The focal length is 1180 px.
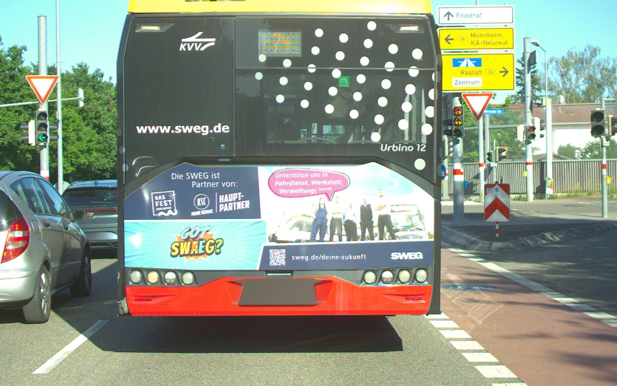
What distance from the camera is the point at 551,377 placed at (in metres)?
8.83

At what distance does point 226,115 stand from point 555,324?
4638mm

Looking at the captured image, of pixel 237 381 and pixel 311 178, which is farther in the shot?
pixel 311 178

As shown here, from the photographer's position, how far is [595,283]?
16.5 metres

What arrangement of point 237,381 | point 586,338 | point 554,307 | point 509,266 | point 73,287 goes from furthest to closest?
point 509,266 > point 73,287 > point 554,307 > point 586,338 > point 237,381

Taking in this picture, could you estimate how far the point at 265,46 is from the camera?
354 inches

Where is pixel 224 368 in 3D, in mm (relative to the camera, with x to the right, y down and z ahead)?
(-651, 1356, 9133)

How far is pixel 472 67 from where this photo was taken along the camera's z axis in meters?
30.7

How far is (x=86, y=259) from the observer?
14.1 m

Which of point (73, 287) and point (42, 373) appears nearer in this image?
point (42, 373)

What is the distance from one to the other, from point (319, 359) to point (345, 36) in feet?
8.56

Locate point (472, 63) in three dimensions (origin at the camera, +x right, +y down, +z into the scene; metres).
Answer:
(4.26, -3.35, 30.65)

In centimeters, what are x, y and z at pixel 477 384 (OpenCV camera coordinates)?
(122, 138, 854)

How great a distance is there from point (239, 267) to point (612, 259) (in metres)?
12.7

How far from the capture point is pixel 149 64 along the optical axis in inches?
358

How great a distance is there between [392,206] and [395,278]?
1.81 feet

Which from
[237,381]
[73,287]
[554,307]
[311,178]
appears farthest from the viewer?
[73,287]

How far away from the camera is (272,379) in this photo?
8.77 meters

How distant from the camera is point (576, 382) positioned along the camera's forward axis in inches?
340

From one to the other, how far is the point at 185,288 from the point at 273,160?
48.5 inches

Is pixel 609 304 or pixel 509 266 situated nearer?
pixel 609 304

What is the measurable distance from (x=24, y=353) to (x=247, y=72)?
3246mm

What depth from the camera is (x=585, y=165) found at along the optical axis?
65.2m
